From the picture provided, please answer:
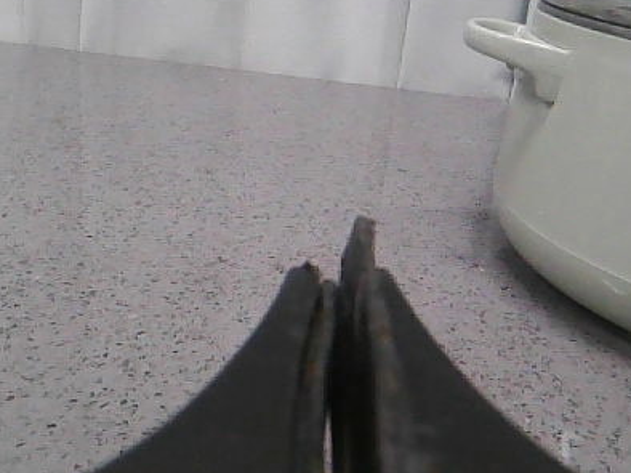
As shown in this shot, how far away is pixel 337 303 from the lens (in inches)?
4.83

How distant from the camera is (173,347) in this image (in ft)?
1.022

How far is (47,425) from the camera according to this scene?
265 millimetres

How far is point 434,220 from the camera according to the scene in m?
0.458

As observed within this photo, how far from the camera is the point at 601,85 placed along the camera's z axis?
0.316 metres

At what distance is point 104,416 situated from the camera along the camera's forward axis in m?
0.272

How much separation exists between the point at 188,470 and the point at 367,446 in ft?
0.075

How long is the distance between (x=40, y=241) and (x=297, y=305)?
0.301 m

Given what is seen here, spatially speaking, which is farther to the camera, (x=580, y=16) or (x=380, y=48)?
(x=380, y=48)

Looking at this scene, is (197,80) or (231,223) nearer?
(231,223)

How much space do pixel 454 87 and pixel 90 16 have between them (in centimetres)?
36.3

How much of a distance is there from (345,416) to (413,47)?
69.0 centimetres

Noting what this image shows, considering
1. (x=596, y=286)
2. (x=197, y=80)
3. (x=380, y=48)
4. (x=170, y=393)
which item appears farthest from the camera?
(x=380, y=48)

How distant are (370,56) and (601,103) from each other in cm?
47.0

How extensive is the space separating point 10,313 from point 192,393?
0.293ft

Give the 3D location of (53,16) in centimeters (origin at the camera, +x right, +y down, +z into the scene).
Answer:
(-25.4, -21.3, 75.8)

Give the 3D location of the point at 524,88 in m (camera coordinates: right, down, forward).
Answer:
(0.099, -0.069, 0.364)

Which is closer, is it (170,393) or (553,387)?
(170,393)

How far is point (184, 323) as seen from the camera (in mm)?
328

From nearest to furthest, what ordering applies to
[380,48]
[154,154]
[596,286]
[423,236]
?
[596,286] < [423,236] < [154,154] < [380,48]

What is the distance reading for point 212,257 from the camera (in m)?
0.385

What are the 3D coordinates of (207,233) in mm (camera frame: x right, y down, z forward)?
(-56, -2, 410)

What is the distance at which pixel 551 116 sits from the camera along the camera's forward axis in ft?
1.130
